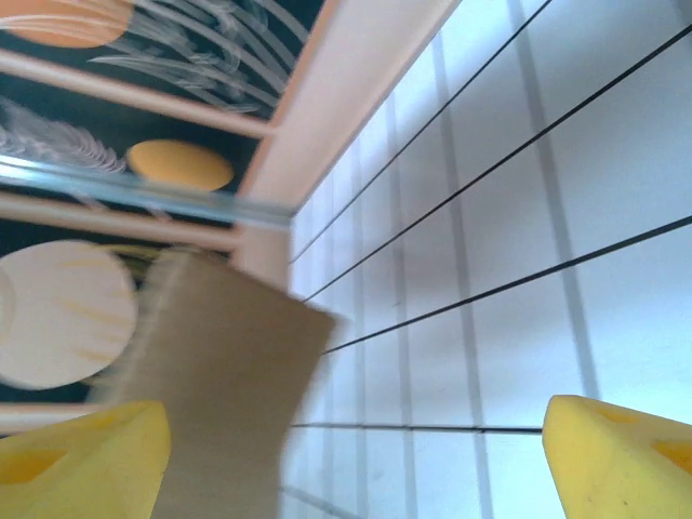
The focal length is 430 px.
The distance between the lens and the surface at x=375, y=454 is 45.5 cm.
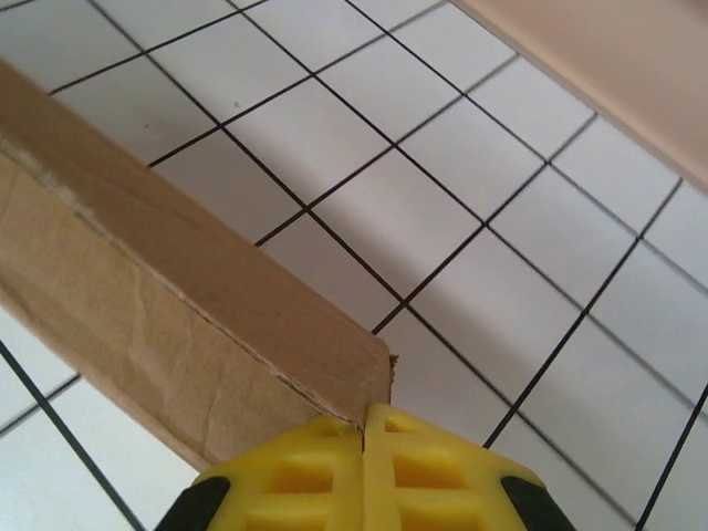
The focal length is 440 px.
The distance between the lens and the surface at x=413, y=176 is 35.5 cm.
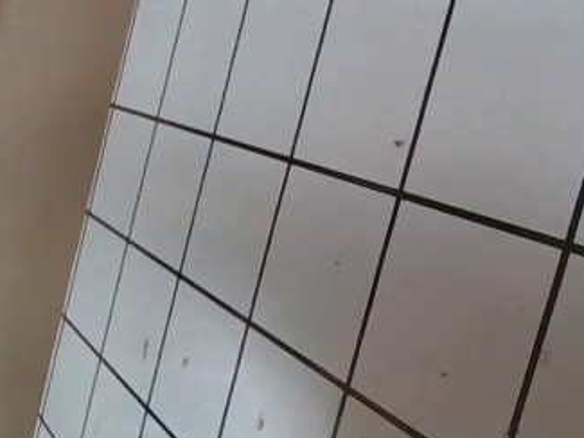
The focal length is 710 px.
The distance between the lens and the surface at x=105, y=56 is 71.4 cm.
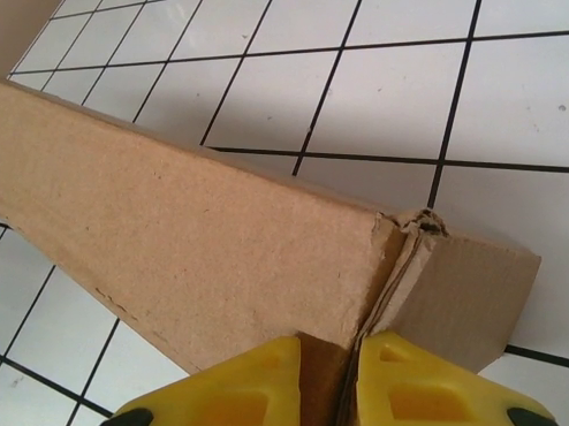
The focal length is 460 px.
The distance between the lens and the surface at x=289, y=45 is 38.8 cm.
